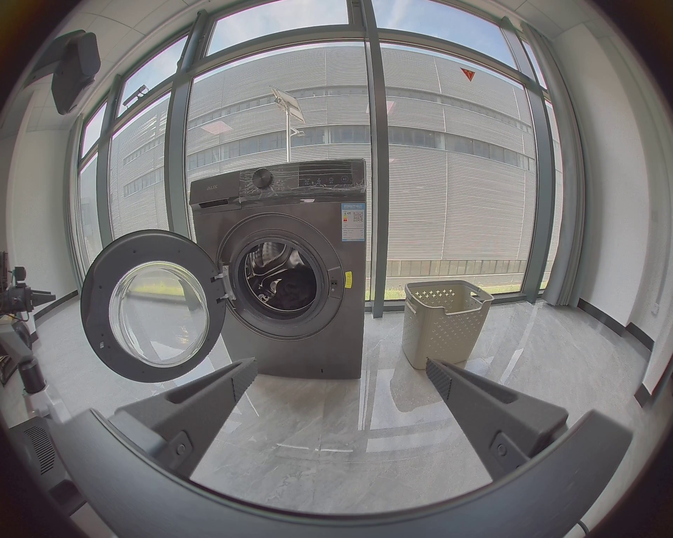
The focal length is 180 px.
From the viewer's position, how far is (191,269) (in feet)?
1.492

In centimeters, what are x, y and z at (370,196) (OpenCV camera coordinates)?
(19.7, -42.8, 103.5)

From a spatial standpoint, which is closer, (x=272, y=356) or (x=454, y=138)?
(x=272, y=356)

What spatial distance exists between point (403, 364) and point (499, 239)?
47.78 inches

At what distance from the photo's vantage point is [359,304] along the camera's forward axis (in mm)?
587

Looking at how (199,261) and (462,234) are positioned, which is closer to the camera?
(199,261)

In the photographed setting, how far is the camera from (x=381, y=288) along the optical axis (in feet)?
3.682

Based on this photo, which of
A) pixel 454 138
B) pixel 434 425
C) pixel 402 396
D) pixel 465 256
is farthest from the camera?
pixel 465 256

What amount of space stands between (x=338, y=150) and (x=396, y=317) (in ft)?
3.751

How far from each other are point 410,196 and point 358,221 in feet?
2.416

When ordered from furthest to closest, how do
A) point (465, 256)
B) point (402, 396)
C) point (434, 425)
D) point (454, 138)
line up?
point (465, 256)
point (454, 138)
point (402, 396)
point (434, 425)

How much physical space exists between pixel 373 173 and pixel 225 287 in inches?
37.76

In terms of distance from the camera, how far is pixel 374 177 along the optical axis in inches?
38.27

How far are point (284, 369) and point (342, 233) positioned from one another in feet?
2.006

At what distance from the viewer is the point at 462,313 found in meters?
0.628

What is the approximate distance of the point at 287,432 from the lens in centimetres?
48.3

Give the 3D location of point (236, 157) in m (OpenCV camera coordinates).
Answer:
(-0.688, -0.759, 1.025)

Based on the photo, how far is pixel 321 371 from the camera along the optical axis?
0.690 m

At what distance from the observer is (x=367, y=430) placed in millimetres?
490

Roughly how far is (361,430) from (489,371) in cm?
66.2

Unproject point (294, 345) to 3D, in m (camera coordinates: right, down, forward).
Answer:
(-0.160, 0.292, 0.652)

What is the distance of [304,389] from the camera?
66.9 centimetres

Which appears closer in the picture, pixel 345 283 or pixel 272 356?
pixel 345 283
